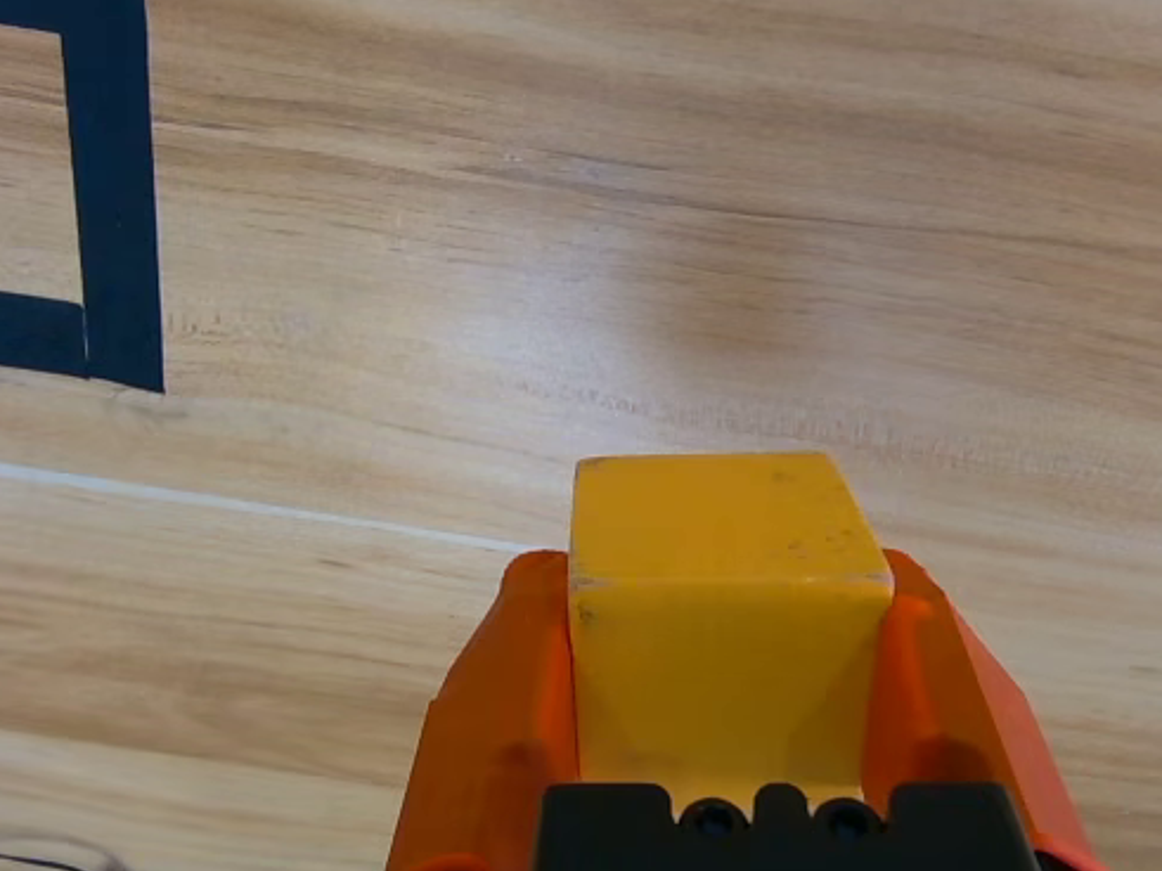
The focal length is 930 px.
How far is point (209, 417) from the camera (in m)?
0.25
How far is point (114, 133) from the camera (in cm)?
21.9
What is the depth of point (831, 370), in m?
0.24
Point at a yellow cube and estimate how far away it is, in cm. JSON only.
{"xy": [730, 576], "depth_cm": 12.2}
